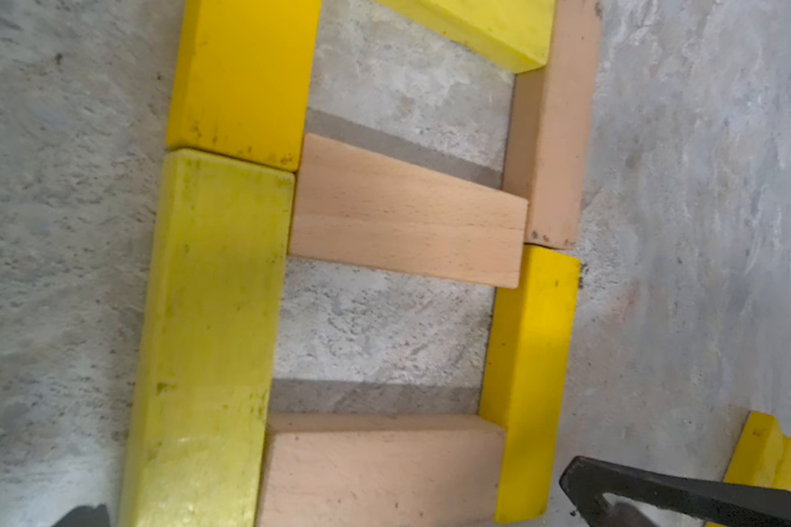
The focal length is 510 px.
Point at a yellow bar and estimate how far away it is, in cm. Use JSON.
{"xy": [213, 295], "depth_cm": 11.4}
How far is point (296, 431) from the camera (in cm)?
12.8
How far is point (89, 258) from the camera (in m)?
0.108
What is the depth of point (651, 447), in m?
0.250
